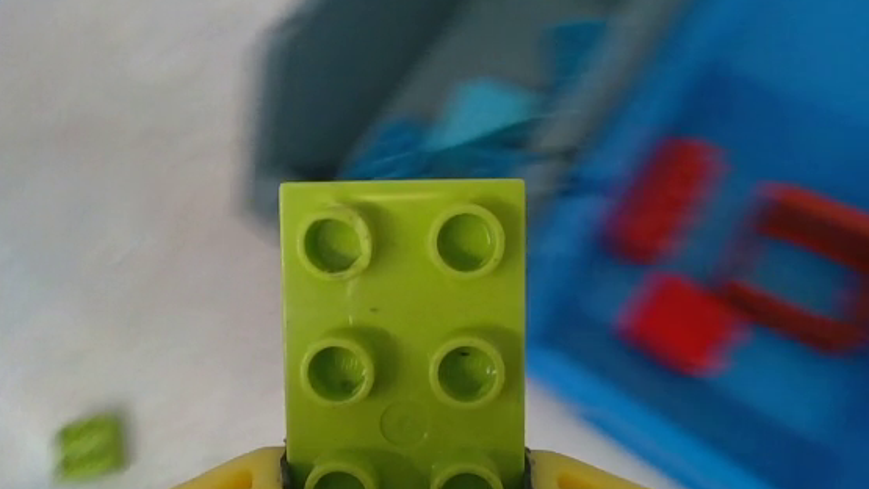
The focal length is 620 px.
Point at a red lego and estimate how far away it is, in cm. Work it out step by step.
Location: (800, 217)
Edges: (786, 333), (841, 204)
Size in pixels = sqrt((841 - 786)^2 + (333 - 204)^2) = 140 px
Real size: about 6.5 cm
Distance from the camera = focal length * real size / size in pixels = 620 * 6.5 / 140 = 28.8 cm
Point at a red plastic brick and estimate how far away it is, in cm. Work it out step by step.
Location: (678, 322)
Edges: (638, 300), (725, 351)
Size in pixels = sqrt((725 - 638)^2 + (351 - 300)^2) = 101 px
Real size: about 4.3 cm
Distance from the camera = focal length * real size / size in pixels = 620 * 4.3 / 101 = 26.4 cm
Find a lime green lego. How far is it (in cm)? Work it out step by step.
Location: (403, 271)
Edges: (287, 404), (523, 404)
Size in pixels = 523 - 287 = 236 px
Real size: about 3.1 cm
Distance from the camera = focal length * real size / size in pixels = 620 * 3.1 / 236 = 8.1 cm
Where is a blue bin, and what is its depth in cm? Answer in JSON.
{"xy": [778, 68], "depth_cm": 33.5}
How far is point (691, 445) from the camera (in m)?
0.24
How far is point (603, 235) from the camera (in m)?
0.32
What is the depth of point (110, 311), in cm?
38.9
